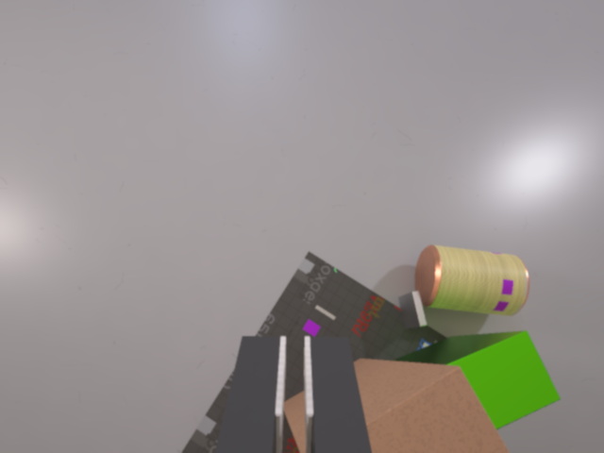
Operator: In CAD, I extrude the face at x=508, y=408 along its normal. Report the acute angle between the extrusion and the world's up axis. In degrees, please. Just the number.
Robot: 0
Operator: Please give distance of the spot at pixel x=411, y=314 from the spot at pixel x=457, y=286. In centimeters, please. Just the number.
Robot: 6.3
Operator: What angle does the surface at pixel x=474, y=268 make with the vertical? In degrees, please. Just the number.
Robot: 80
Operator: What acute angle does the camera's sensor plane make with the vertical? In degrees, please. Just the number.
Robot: 72
